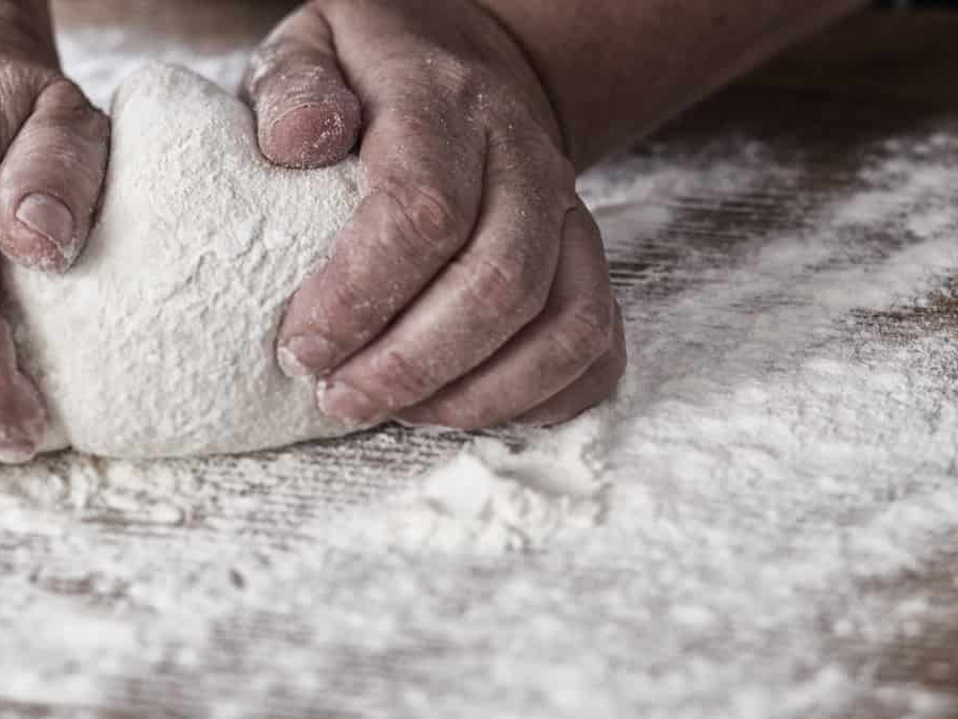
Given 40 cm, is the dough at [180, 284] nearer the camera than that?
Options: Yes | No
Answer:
No
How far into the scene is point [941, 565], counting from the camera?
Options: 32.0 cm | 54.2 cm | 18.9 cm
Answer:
54.2 cm
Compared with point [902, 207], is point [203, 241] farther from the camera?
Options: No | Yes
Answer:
No
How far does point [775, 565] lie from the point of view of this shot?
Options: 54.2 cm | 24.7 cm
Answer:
54.2 cm
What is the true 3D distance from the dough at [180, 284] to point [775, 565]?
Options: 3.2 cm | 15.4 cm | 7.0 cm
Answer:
15.4 cm
